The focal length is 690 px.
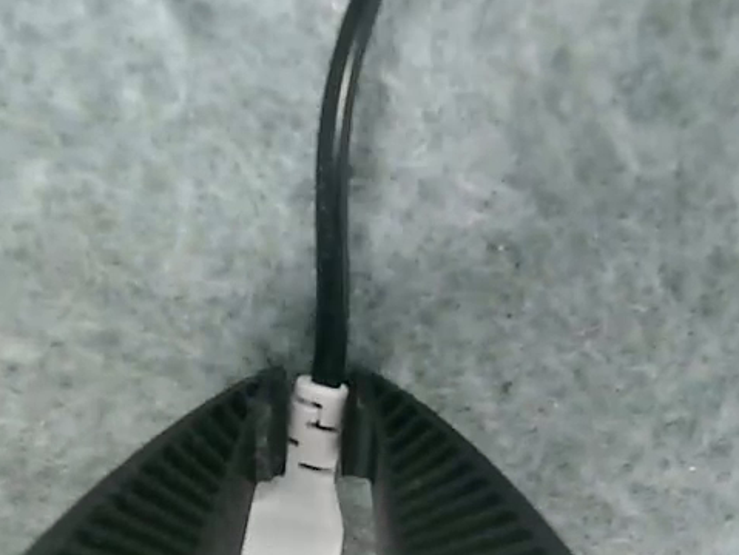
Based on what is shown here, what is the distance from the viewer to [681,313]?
12.7 centimetres

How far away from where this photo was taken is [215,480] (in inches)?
3.76

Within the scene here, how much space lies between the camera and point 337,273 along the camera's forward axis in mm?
110

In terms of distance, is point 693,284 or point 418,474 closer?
point 418,474

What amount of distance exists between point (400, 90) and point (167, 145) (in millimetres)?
36

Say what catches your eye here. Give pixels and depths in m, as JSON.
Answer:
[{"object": "held plug", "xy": [295, 528], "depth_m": 0.120}]

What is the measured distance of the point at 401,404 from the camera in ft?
0.37

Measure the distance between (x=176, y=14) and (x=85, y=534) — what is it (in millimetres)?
70

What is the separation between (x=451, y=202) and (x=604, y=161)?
0.03m

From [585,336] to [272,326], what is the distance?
5.6cm

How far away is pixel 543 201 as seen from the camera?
0.379 feet

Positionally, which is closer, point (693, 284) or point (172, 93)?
point (172, 93)

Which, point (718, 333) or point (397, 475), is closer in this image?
point (397, 475)

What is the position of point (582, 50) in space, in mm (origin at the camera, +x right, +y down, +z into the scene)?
(33, -35, 108)

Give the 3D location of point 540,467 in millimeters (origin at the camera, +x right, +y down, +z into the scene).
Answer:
(32, 36, 133)

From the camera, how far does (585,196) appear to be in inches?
4.58

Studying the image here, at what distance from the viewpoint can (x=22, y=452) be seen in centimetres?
11.5

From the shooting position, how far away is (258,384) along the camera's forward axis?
0.373 feet
